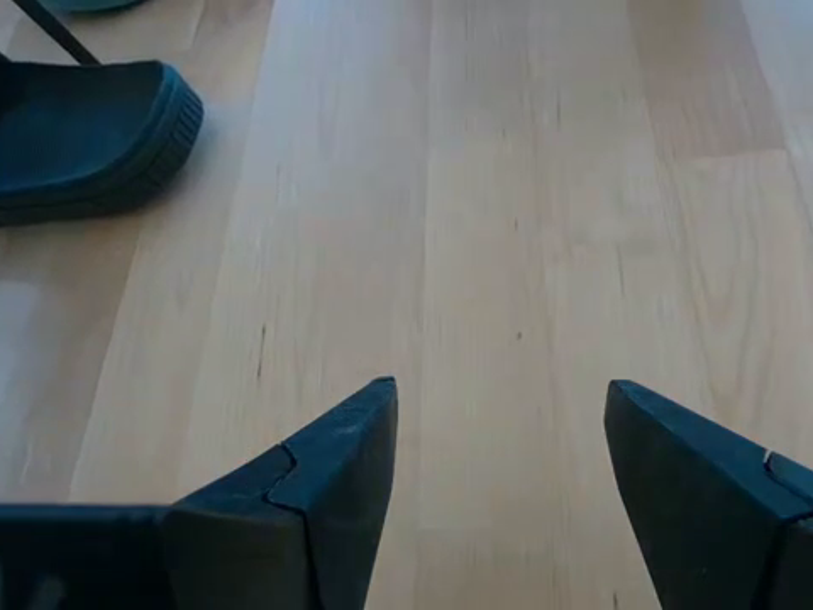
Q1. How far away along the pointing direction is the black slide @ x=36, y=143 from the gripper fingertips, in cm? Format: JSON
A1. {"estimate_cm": 17.8}

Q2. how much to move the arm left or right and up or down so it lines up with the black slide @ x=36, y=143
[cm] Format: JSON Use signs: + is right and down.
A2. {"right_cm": -20.8, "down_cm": -4.2}

